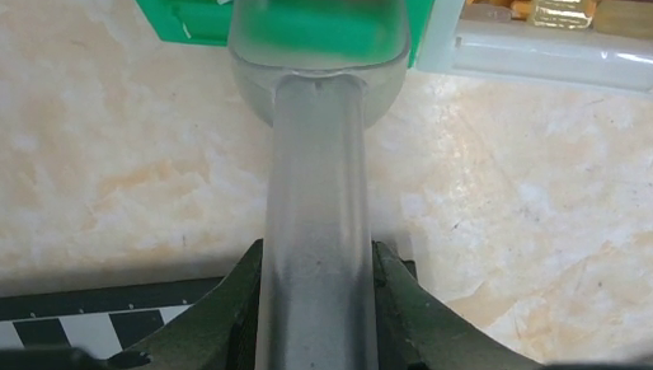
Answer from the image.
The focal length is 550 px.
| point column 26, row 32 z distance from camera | 298 mm |
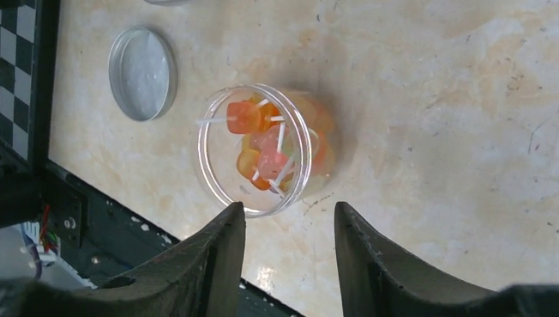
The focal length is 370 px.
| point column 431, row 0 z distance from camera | 211 mm |
